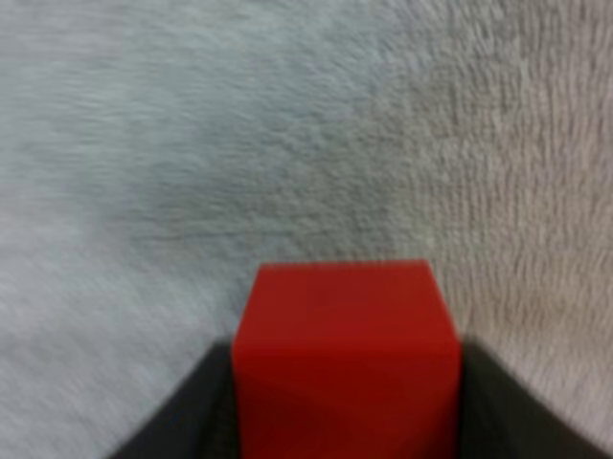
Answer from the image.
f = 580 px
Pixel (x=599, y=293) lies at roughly 163 millimetres from the camera.
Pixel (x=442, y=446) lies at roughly 110 millimetres from the camera.
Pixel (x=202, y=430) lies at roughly 86 millimetres from the camera.
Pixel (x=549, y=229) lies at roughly 156 millimetres from the camera.
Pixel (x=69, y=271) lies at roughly 164 millimetres from the camera.
